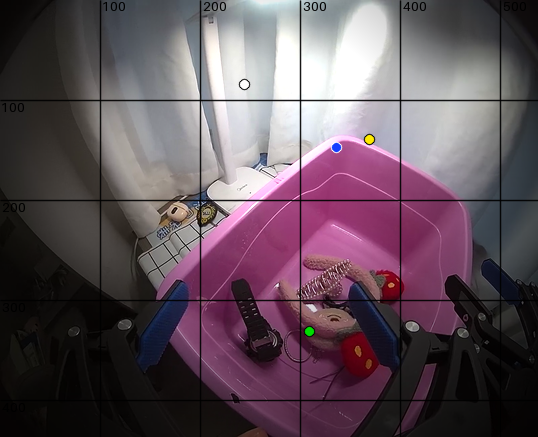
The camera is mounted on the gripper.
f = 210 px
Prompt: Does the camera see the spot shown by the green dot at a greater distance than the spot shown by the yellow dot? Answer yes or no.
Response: no

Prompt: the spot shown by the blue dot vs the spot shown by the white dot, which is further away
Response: spot shown by the white dot

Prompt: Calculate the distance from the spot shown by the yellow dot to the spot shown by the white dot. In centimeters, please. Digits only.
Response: 26.4

